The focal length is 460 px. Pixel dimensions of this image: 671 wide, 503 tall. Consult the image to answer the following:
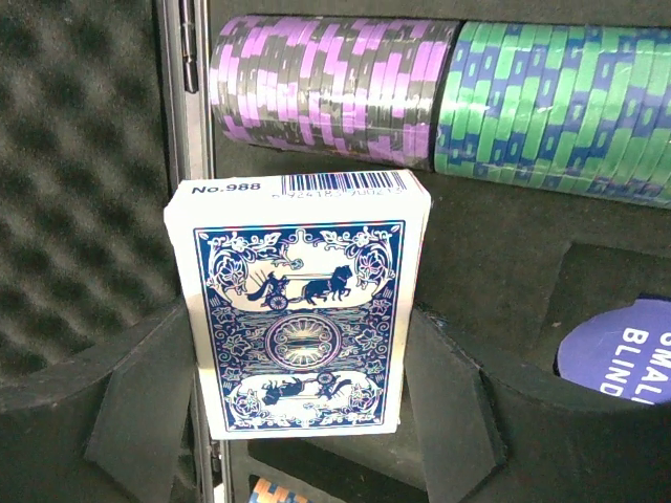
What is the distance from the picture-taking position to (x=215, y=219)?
114 mm

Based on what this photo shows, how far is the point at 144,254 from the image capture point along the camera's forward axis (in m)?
0.19

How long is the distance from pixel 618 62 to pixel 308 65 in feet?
0.23

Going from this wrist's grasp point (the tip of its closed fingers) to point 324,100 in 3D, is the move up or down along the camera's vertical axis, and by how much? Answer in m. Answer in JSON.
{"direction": "up", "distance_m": 0.058}

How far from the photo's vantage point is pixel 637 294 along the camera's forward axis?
0.456 ft

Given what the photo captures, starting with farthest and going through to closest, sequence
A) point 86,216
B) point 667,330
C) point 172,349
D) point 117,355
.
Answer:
point 86,216
point 667,330
point 172,349
point 117,355

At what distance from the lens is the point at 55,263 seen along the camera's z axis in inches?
7.06

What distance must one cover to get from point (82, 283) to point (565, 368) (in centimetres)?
19.0

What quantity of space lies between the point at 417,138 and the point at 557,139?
0.03 m

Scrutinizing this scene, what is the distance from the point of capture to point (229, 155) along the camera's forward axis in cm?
16.0

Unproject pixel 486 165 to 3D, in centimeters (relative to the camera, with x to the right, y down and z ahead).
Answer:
(3.8, -2.2, 11.6)

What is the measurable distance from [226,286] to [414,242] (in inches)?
2.05

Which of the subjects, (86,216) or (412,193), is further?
(86,216)

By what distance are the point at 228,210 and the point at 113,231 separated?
0.09 meters

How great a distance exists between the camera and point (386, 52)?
0.374 feet

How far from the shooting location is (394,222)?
0.12 meters

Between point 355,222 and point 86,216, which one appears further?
point 86,216

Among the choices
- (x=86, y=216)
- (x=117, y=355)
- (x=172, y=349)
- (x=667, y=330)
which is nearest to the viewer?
(x=117, y=355)

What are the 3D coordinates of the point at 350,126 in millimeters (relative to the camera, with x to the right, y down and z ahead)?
(4, -33, 122)

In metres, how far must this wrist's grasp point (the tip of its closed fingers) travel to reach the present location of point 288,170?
0.05

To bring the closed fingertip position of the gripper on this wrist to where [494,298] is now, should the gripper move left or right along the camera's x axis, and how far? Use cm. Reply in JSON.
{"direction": "right", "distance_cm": 6.0}

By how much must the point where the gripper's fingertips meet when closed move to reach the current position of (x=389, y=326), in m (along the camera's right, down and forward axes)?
(0.027, 0.004, -0.012)

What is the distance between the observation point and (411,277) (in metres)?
0.13

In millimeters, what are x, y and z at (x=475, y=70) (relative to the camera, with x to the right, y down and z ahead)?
(32, -42, 106)

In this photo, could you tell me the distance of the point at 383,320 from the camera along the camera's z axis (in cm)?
13.5

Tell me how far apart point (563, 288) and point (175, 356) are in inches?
4.55
